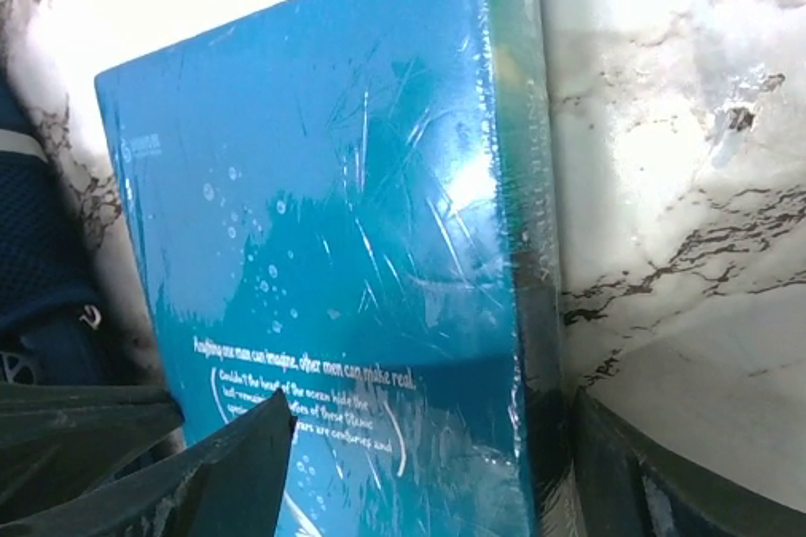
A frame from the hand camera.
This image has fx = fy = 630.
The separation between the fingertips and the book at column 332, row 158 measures 6.2 cm.
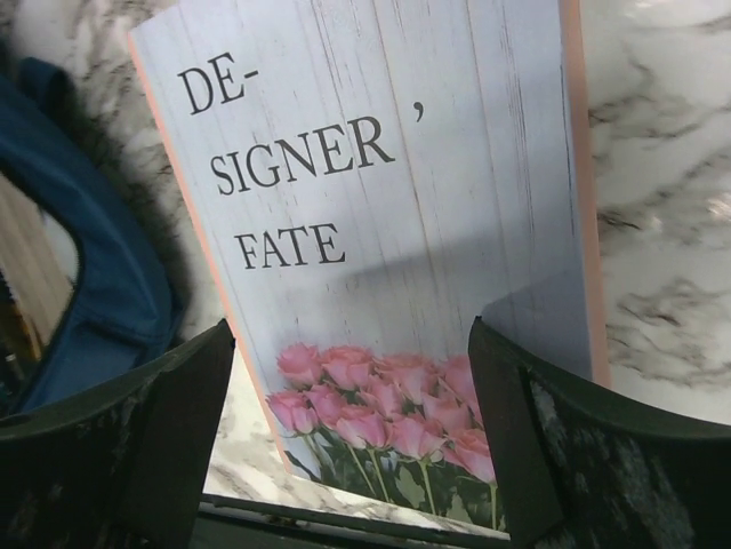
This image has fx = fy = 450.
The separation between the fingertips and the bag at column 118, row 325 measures 18.5 cm.
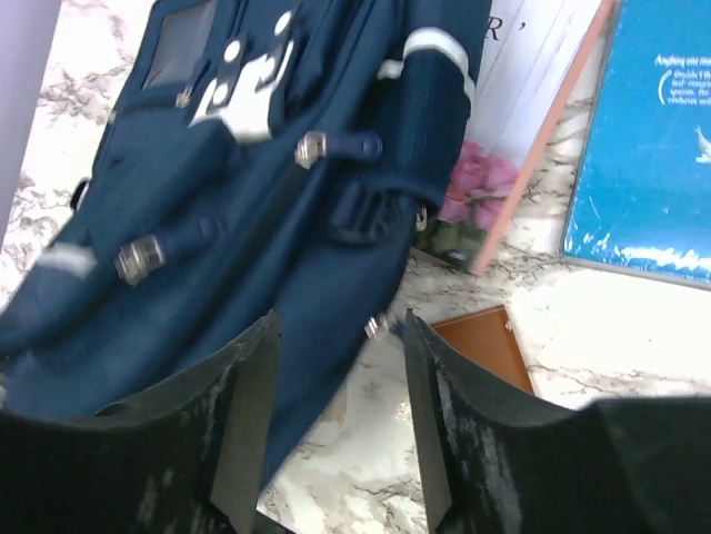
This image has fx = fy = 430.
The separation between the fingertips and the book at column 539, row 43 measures 27.4 cm.
